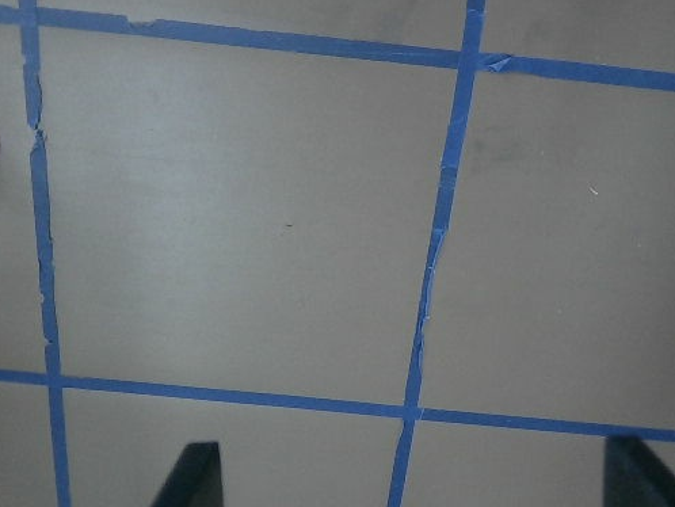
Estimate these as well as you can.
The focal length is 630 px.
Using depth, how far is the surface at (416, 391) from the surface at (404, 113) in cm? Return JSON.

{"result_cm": 18.9}

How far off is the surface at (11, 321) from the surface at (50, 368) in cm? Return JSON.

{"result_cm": 4.0}

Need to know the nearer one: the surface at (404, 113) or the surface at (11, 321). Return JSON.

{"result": "surface at (404, 113)"}

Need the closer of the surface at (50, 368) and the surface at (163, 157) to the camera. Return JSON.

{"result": "surface at (163, 157)"}

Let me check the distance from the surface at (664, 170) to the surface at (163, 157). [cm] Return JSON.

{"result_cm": 29.6}

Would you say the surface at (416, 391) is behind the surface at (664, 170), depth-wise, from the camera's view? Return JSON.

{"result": true}

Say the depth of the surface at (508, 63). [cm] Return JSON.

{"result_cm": 34.3}

